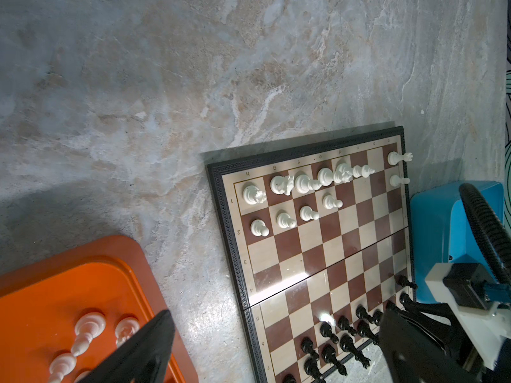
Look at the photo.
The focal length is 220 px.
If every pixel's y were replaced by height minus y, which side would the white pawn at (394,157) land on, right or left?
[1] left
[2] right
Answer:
2
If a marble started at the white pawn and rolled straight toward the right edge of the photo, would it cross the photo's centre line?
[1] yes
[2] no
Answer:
2
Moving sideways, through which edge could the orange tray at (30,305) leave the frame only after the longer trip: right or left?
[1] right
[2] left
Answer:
1
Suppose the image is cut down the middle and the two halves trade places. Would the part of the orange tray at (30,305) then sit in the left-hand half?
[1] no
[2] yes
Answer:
1
